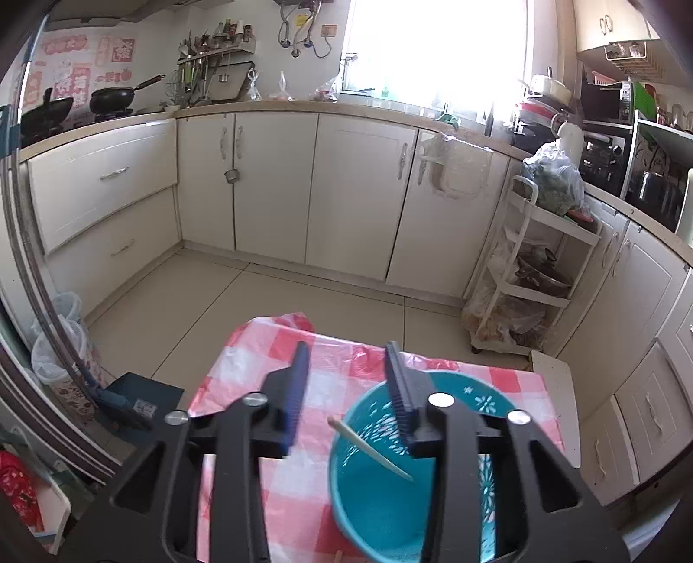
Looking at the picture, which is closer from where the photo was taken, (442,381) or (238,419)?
(238,419)

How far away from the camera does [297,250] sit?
1.189m

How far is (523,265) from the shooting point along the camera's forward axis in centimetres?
78.8

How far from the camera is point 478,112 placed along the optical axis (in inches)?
45.43

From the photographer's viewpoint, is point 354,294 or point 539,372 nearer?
point 539,372

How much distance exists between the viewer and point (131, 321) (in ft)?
2.742

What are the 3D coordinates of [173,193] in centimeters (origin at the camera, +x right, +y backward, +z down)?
(-86.5, -109.6, -44.7)

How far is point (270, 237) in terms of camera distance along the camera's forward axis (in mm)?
1178

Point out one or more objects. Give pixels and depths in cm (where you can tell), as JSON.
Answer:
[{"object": "chopstick", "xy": [370, 448]}, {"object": "teal perforated holder", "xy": [390, 498]}, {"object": "cream cabinets", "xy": [355, 195], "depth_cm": 99.7}, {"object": "dustpan", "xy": [139, 401], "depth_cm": 57.0}, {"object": "white shelf trolley", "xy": [535, 292], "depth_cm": 76.3}]

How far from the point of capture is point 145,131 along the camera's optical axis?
74.0 centimetres

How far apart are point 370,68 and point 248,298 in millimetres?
1397

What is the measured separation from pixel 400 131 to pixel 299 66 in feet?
2.891

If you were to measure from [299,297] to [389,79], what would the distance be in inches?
50.58

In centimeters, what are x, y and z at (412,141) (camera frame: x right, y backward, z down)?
(24.5, -84.5, -50.3)

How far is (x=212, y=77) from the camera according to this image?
43.10 inches

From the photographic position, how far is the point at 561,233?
0.843 meters

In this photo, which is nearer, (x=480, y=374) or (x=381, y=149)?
(x=480, y=374)

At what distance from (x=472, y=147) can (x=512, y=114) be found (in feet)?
2.958
